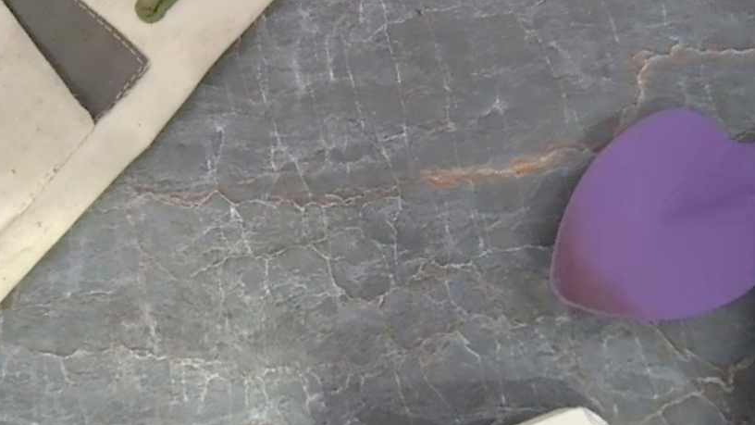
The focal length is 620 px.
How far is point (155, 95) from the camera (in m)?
0.238
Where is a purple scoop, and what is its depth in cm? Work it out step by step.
Position in the image: (667, 231)
Opposite edges: (650, 321), (694, 111)
Span in pixels = √((694 − 650)² + (321 − 111)²) = 215 px
Real span ≈ 8.2 cm
Depth = focal length × real span ÷ span in pixels = 620 × 8.2 ÷ 215 = 23.6 cm
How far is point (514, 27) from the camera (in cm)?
26.0
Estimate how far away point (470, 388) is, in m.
0.232
